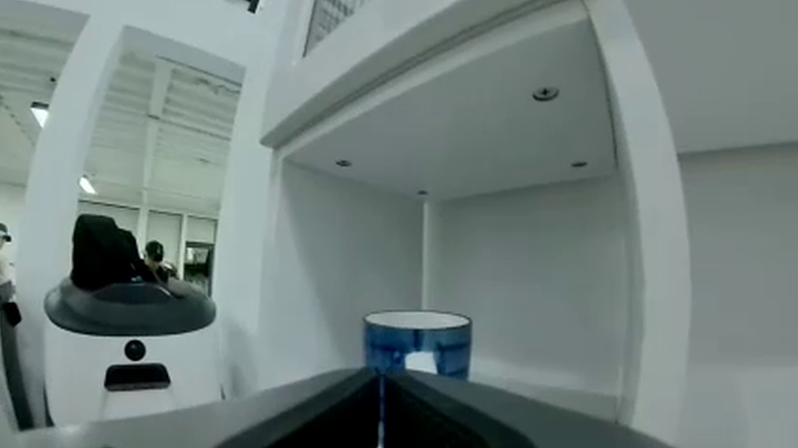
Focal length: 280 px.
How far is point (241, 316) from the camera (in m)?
1.017
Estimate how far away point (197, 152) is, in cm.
301.7
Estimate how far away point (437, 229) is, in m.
0.403
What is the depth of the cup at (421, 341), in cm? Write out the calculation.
Real size ~ 6.6 cm
Edge pixels: (363, 335), (469, 347)
Apparent size = sqrt((469 - 363)**2 + (347 - 335)**2) = 107 px
Distance = focal length * real size / apparent size = 280 * 6.6 / 107 = 17.3 cm
